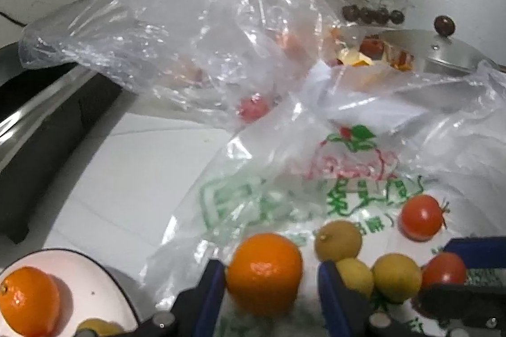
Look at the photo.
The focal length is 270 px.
What's the orange at <263, 271>'s width? Use m. Roughly is fine. Return JSON.
=> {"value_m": 0.03}
Pick the farther one: the white plate at <101, 282> or the flat printed plastic bag at <315, 189>. Return JSON.
=> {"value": "flat printed plastic bag"}
What is the distance between the orange at <263, 271> and the white plate at <101, 282>, measured point to point? Use m. Roughly is fine. Return JSON.
=> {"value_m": 0.09}
Is the orange at <263, 271> farther from the camera than the pot lid at <445, 54>, or is it the other way around? Return JSON.
=> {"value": "pot lid"}
